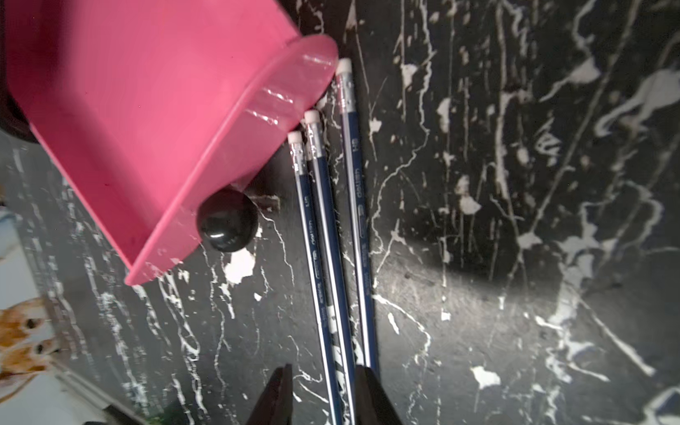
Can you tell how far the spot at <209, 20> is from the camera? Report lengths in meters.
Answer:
0.137 m.
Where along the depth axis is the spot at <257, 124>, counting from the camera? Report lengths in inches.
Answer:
4.4 in.
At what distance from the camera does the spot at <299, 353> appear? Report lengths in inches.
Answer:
6.8 in.
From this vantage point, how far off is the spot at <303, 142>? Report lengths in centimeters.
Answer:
13.6 cm.
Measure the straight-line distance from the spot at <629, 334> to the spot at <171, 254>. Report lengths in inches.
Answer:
8.1 in.
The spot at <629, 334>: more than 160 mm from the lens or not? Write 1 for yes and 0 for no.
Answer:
0
